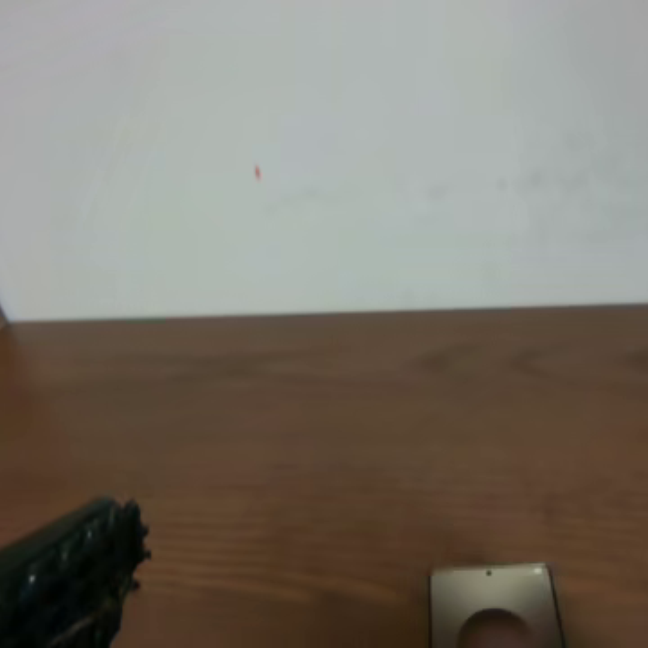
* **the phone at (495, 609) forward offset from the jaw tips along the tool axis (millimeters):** 167
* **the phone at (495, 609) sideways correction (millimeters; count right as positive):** 57
